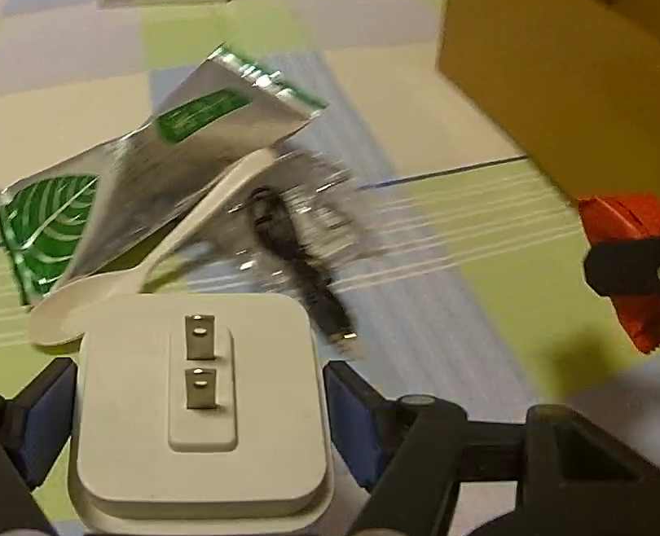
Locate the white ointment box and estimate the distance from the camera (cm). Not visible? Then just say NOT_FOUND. NOT_FOUND
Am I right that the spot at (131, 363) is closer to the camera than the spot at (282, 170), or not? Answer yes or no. Yes.
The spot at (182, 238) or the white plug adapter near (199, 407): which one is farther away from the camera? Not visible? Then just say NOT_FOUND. The spot at (182, 238).
